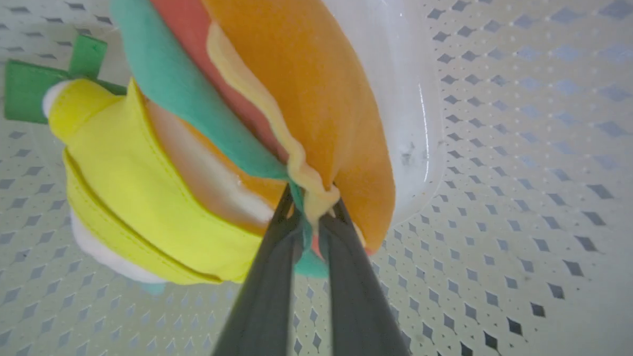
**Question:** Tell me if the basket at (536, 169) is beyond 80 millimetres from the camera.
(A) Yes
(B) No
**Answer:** A

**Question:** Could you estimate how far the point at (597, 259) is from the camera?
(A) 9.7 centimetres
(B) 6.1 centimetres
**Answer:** A

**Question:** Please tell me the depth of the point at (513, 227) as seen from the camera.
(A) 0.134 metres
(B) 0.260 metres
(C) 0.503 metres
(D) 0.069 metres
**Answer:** A

